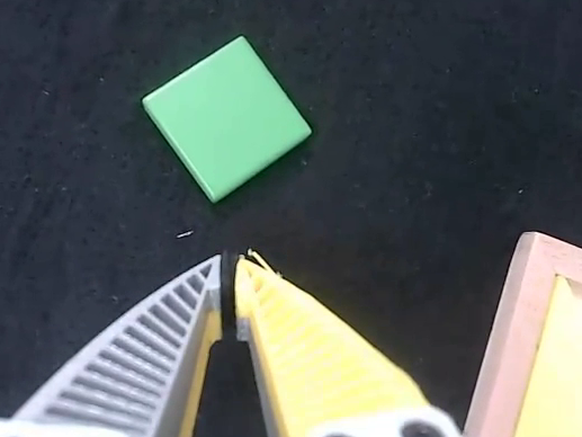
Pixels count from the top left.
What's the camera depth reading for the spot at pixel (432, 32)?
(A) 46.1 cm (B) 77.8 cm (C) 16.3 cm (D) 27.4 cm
(C)
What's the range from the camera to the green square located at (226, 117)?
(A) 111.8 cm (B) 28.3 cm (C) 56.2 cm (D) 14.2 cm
(D)
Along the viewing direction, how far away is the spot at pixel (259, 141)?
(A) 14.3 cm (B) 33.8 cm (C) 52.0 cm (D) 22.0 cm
(A)
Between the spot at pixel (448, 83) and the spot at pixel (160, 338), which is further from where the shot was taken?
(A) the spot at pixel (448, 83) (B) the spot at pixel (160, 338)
(A)
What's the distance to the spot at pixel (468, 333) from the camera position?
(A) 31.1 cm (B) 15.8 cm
(B)
